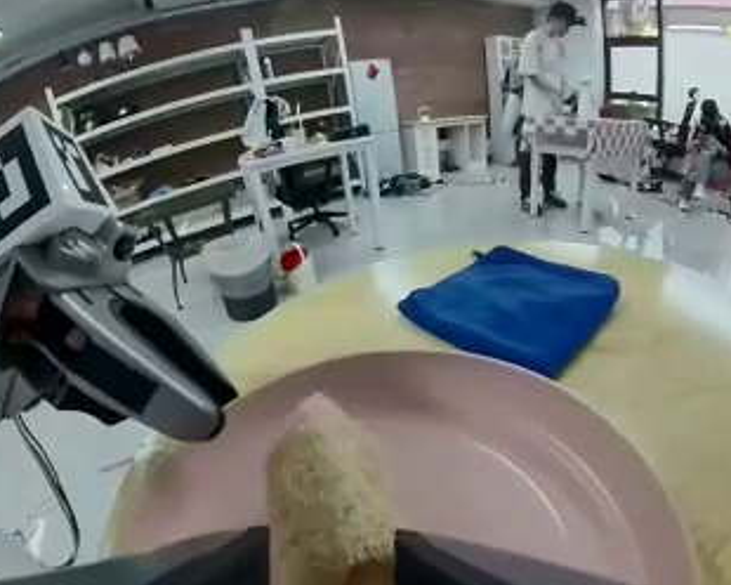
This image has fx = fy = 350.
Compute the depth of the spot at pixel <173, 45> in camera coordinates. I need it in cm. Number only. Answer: 329.4
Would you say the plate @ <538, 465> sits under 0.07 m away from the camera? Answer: no
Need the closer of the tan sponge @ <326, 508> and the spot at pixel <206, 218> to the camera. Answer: tan sponge @ <326, 508>
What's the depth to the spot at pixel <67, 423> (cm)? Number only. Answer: 141.6
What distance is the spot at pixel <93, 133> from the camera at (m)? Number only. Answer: 3.018
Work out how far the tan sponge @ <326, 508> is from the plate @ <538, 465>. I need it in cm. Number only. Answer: 12.3
